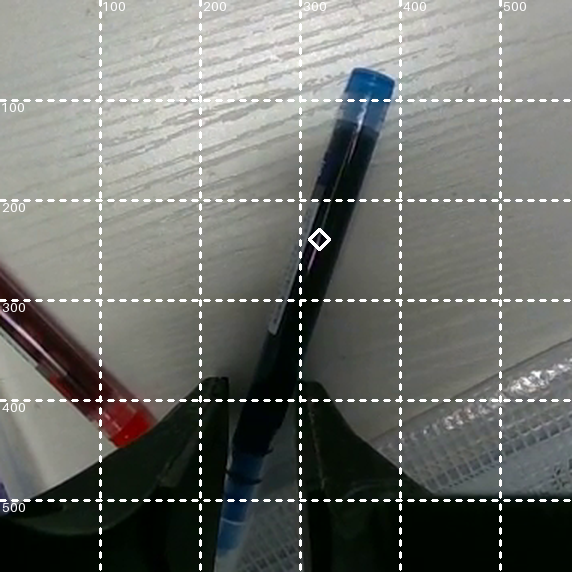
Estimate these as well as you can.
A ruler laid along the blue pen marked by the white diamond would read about 12.0 cm.
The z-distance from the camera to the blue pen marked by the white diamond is 13.7 cm.
